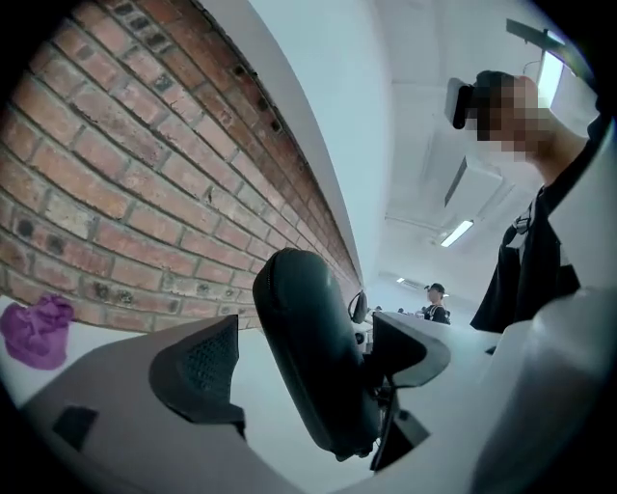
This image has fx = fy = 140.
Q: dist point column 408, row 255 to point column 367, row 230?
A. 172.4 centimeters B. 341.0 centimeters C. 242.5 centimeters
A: B
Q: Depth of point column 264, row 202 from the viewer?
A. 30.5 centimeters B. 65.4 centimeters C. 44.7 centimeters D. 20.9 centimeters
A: C
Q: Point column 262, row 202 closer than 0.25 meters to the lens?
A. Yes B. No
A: B
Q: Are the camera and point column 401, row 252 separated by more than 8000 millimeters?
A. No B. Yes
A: A
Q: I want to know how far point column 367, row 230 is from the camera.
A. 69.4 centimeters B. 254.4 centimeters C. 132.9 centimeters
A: C
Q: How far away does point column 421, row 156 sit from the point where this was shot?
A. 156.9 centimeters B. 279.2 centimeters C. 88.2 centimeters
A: A
